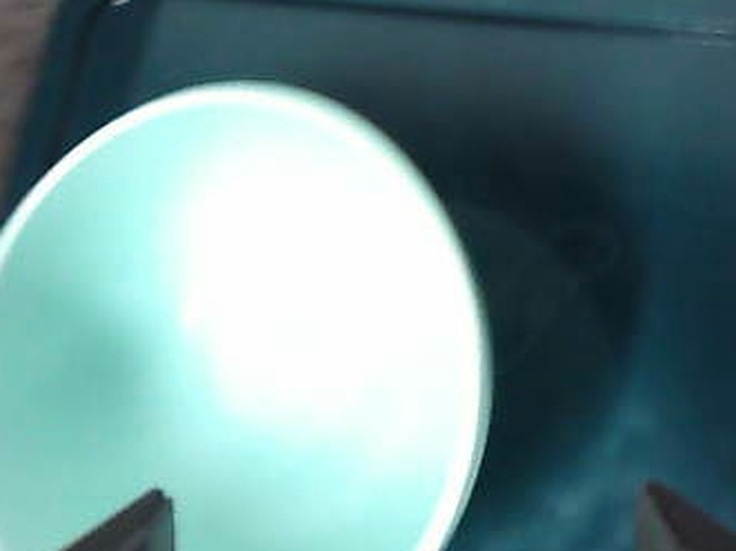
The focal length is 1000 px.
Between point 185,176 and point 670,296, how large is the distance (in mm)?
114

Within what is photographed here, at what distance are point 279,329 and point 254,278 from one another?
0.014 meters

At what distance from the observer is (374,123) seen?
256mm

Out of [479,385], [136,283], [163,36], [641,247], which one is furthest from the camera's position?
[163,36]

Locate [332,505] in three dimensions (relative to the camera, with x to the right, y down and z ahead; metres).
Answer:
(-0.008, 0.053, 0.233)

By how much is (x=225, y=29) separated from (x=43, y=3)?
0.070m

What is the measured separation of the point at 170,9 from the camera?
0.289m

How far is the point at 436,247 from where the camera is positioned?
7.35 inches

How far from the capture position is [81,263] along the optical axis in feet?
0.785

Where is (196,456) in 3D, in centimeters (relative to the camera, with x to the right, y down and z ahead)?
(-4.3, 4.5, 25.2)

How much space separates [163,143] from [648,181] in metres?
0.110

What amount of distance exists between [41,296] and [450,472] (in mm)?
111

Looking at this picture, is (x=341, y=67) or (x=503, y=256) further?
(x=341, y=67)

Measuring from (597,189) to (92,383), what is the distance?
12.9cm

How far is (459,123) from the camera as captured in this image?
24.6cm

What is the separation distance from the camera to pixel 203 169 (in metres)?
0.236

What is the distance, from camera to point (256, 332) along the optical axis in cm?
25.6

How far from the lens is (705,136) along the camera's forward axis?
22.0cm

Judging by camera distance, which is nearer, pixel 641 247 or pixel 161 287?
pixel 641 247

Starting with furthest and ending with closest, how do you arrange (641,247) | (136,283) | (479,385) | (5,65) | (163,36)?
(5,65), (163,36), (136,283), (641,247), (479,385)

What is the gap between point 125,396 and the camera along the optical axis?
0.821ft

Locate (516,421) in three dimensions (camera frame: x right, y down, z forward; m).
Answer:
(0.034, 0.033, 0.228)

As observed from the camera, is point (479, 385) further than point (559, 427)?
No
